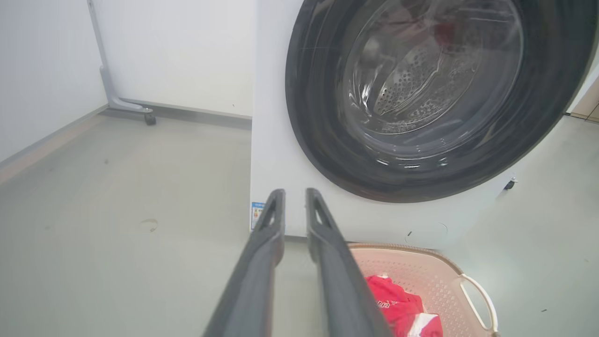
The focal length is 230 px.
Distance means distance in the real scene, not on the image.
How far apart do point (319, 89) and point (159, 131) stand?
3.172 ft

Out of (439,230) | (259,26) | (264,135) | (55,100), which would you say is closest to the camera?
(259,26)

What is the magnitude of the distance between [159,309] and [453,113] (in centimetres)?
71.4

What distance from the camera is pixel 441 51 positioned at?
385 millimetres

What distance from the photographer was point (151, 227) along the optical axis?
64.4 centimetres

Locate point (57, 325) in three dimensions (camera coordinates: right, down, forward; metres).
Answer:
(-0.486, 0.293, 0.424)

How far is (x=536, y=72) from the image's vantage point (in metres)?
0.335

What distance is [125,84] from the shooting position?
1.070 metres

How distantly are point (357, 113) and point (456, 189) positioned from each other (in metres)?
0.252

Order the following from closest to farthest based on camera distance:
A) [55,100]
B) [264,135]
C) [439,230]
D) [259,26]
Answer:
[259,26]
[264,135]
[439,230]
[55,100]

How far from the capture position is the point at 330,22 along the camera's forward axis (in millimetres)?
333

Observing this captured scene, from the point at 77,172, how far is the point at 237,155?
1.836 ft

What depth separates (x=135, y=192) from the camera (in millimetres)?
740

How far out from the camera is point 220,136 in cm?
110.0

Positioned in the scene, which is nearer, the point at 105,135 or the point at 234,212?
the point at 234,212

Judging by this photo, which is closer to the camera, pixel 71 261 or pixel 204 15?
pixel 71 261

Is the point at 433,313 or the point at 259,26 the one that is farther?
the point at 433,313

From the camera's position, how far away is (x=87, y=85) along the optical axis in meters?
0.959

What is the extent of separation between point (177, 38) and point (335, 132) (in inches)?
35.86

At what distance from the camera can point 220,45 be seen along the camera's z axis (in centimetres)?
94.1

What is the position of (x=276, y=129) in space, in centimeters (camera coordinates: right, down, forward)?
(-4.7, -9.9, 45.9)

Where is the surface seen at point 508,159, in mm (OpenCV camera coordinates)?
(368, -35, 390)
